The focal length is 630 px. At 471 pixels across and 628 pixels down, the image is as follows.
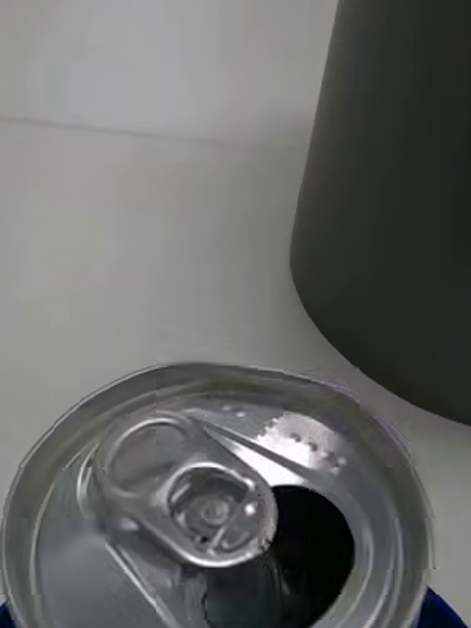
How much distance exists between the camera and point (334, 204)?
0.219 m

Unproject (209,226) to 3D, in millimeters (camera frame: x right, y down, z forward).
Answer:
(-12, -38, 283)

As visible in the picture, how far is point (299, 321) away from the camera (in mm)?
252

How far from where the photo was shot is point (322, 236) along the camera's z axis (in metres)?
0.232

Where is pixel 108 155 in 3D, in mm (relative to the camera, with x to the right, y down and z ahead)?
(-61, -76, 307)

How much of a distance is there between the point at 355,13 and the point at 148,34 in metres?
0.241

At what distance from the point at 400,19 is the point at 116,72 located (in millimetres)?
227

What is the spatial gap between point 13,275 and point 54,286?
0.055 feet

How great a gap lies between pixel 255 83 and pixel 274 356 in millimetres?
206

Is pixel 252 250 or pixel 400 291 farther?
pixel 252 250

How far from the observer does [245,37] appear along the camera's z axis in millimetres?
415

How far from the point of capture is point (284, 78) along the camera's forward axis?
15.31 inches

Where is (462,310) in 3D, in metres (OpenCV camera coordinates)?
(0.071, -0.001, 0.196)

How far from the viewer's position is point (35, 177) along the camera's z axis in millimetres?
287

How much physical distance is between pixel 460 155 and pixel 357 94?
0.041 meters

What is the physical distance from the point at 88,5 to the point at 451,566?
385mm

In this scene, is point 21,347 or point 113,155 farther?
point 113,155

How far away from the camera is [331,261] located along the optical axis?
0.753 feet

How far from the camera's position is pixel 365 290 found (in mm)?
219

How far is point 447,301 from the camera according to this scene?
197 mm

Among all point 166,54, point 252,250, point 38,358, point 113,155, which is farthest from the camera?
point 166,54

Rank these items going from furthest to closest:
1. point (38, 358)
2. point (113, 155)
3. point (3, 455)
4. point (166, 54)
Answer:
point (166, 54), point (113, 155), point (38, 358), point (3, 455)

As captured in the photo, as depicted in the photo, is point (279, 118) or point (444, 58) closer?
point (444, 58)
